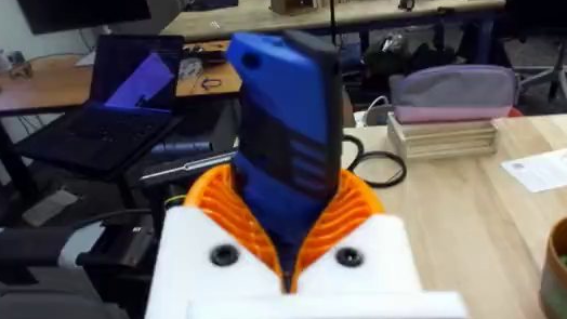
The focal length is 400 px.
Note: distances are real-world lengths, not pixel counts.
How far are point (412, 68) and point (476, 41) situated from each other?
1.826 feet

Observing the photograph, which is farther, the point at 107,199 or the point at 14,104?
the point at 107,199

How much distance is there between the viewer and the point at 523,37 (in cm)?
235.9

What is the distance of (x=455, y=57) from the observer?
2711 millimetres

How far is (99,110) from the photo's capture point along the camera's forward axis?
1.047m

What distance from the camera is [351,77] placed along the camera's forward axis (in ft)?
10.004

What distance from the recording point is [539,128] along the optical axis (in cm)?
85.1

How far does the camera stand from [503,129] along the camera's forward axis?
2.816ft

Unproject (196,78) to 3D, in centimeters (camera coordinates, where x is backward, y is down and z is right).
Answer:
(-150.5, -31.2, -33.5)

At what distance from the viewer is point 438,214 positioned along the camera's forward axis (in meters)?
0.658

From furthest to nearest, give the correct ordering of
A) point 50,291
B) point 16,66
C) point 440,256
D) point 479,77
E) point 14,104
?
point 16,66, point 14,104, point 479,77, point 440,256, point 50,291

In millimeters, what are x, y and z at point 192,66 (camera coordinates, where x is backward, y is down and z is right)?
(-1556, -371, -363)

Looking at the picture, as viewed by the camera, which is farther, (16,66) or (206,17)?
(206,17)

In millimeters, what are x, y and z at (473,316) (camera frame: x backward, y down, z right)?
(-503, 196, 237)

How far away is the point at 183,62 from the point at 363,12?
109.0 centimetres

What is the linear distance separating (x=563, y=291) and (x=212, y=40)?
6.573 ft

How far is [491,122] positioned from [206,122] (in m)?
0.972

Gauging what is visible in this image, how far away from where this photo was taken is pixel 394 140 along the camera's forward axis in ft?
2.674

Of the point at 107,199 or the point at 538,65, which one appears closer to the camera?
the point at 107,199

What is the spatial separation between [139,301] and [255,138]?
0.919 feet

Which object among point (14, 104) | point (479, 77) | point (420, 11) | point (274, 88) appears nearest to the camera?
point (274, 88)

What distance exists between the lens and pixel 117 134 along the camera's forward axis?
3.062 ft

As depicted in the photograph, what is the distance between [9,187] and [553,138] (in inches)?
97.54
